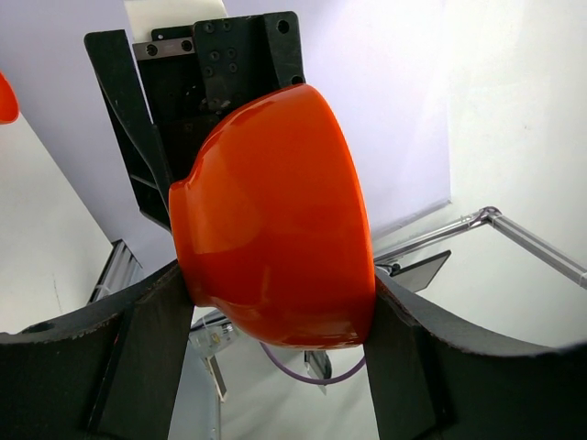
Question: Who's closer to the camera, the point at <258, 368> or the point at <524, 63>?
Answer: Weighing the point at <258, 368> against the point at <524, 63> for camera distance, the nearer is the point at <524, 63>.

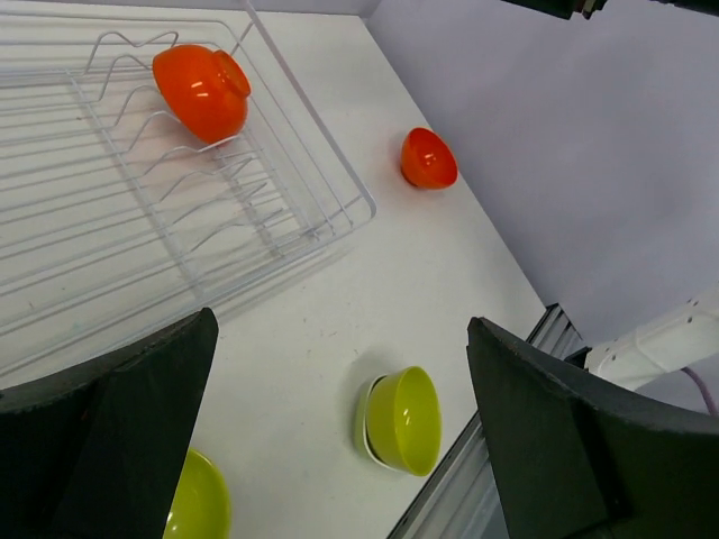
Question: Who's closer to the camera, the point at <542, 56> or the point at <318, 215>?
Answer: Weighing the point at <542, 56> against the point at <318, 215> for camera distance, the nearer is the point at <318, 215>.

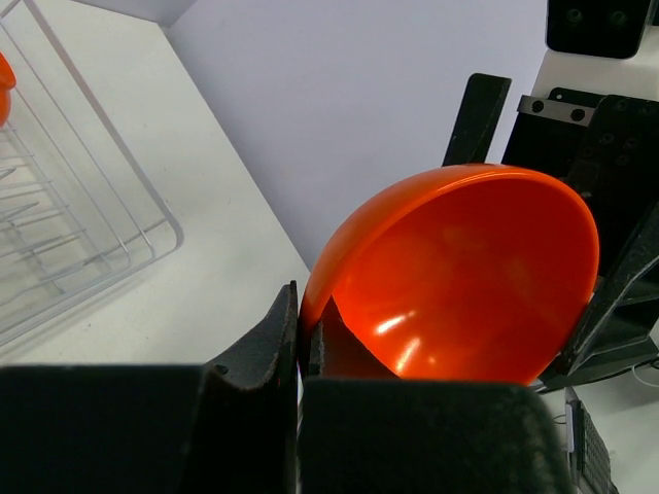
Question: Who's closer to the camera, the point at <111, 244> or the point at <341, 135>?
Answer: Weighing the point at <111, 244> against the point at <341, 135> for camera distance, the nearer is the point at <111, 244>.

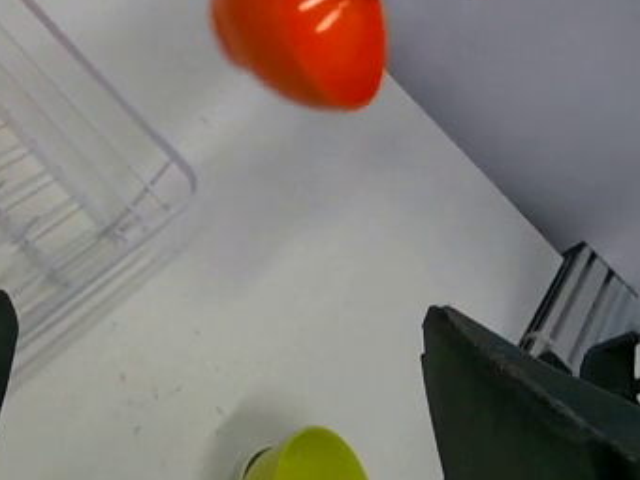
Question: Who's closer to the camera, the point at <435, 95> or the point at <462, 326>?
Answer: Weighing the point at <435, 95> against the point at <462, 326> for camera distance, the nearer is the point at <462, 326>.

